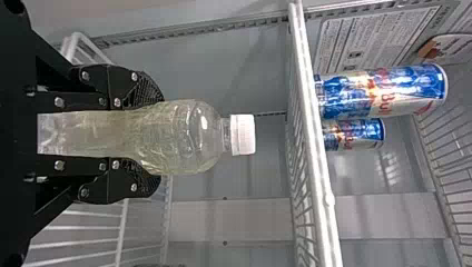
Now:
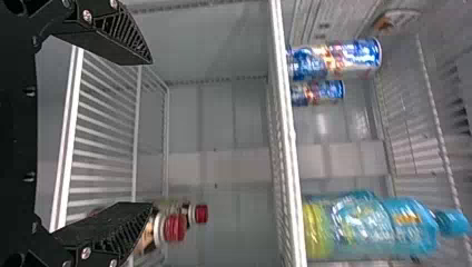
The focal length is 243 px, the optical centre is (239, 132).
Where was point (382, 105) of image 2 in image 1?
[427, 147]
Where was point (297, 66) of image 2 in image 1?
[329, 99]
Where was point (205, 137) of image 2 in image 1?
[214, 182]
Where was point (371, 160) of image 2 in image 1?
[420, 217]
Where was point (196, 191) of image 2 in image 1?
[201, 249]
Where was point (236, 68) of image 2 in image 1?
[251, 104]
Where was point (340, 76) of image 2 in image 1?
[387, 111]
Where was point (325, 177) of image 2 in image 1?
[361, 238]
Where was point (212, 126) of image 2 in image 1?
[222, 169]
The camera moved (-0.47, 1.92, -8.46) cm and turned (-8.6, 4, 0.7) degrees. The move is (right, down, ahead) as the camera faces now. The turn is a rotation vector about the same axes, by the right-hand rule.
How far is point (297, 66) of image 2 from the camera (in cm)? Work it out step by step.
Match in image 1: (329, 99)
Lens distortion: small
Corrected for the turn = (329, 99) rotated by (8.6, -4, -0.7) degrees = (312, 61)
Parallax in x = 312 − 297 = 15 px
Pixels from centre = 312 − 239 = 73 px
Depth = (focal length × move right − pixels from centre × move ahead) ÷ parallax = (243 × (-0.47) − 73 × (-8.46)) ÷ 15 = (-114.21 − (-617.58)) ÷ 15 = 503.37 ÷ 15 = 33.6 cm
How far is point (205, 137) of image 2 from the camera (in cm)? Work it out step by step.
Match in image 1: (214, 182)
Lens distortion: small
Corrected for the turn = (214, 182) rotated by (8.6, -4, -0.7) degrees = (198, 146)
Parallax in y = 146 − 137 = 9 px, too small to triangulate
Depth by eye ≈ 66.2 cm
